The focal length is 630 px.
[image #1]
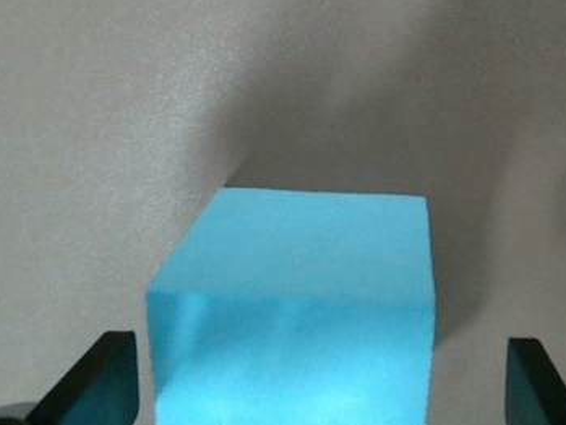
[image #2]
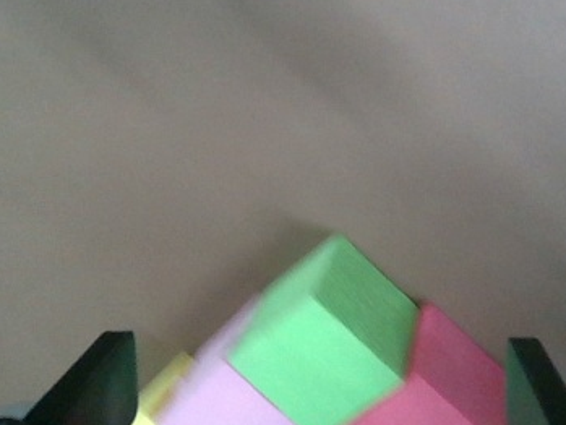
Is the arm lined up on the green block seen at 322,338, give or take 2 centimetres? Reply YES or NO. NO.
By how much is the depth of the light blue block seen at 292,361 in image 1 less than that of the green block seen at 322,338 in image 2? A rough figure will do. 15 centimetres.
